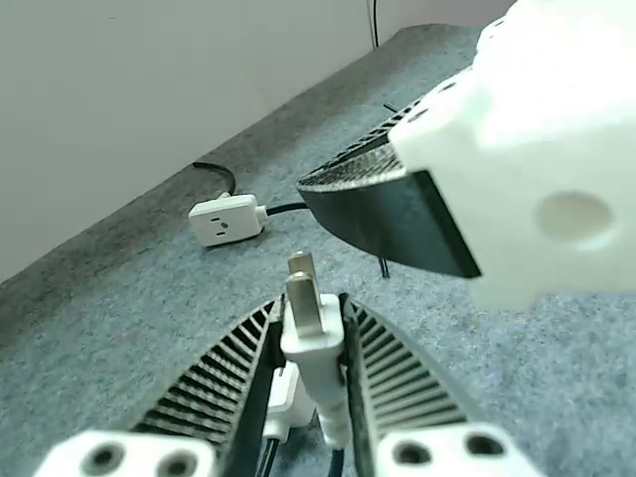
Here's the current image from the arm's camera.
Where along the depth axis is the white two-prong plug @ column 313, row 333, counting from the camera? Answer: 0.113 m
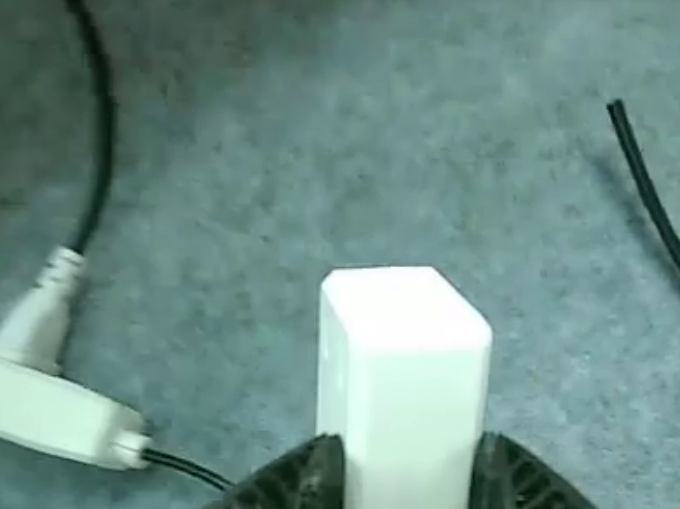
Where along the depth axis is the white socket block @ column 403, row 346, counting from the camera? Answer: 0.118 m
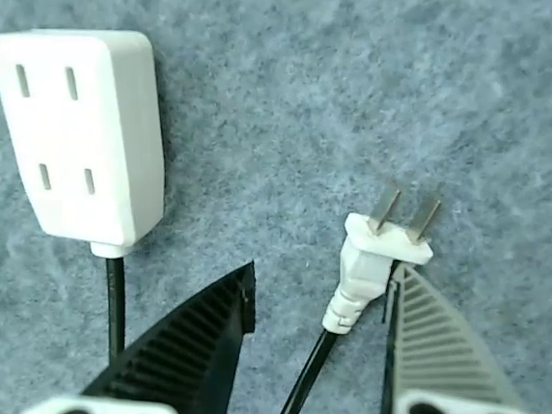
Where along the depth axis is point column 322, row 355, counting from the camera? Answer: 0.160 m
